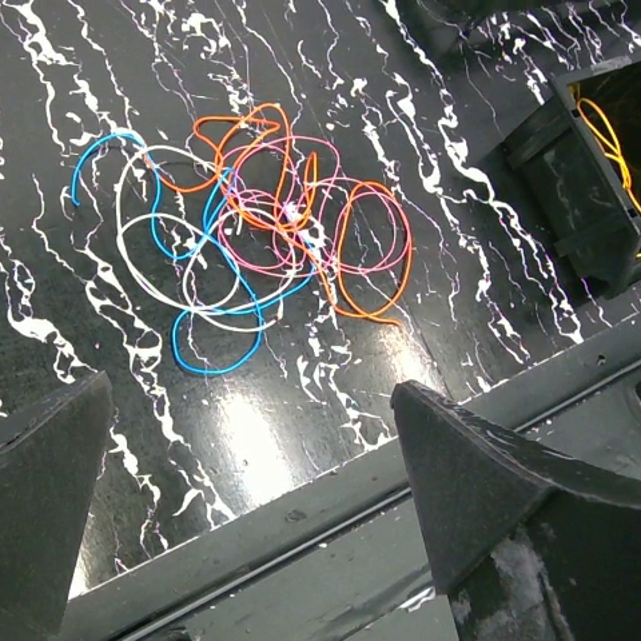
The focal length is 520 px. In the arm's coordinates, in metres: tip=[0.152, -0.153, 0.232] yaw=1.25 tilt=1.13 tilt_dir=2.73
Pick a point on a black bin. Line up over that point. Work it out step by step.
Black bin: at (600, 227)
Where the gripper would land: (194, 434)
Error right in the image ≈ 0.313 m
Error up in the image ≈ 0.165 m
Image right, in the arm's axes = (cos(yaw), sin(yaw)) = (cos(1.25), sin(1.25)) = (0.315, 0.949)
Image up, in the arm's axes = (-sin(yaw), cos(yaw)) = (-0.949, 0.315)
Move = error right × image right + error up × image up = 0.313 × (0.315, 0.949) + 0.165 × (-0.949, 0.315) = (-0.058, 0.349) m
Goal = tip + move = (0.152, -0.153) + (-0.058, 0.349) = (0.094, 0.196) m
Distance to move = √((-0.058)² + 0.349²) = 0.354 m
Lined up before the move (within 0.02 m)? 0.354 ≥ 0.02, so no
